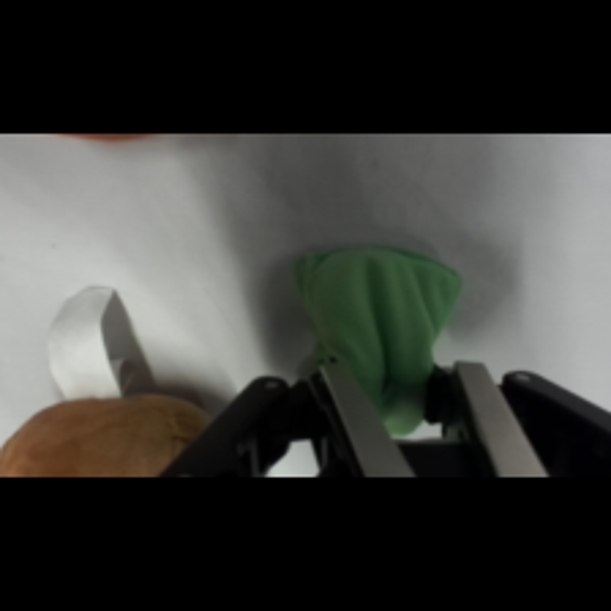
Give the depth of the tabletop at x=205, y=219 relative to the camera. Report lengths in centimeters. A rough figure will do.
Roughly 15 cm
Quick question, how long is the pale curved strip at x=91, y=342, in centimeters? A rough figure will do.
Roughly 5 cm
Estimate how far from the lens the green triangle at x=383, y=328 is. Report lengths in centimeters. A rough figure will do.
Roughly 13 cm
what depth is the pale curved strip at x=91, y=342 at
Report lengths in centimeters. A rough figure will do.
Roughly 14 cm
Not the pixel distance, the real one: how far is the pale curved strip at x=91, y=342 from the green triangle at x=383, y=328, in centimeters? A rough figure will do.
Roughly 12 cm
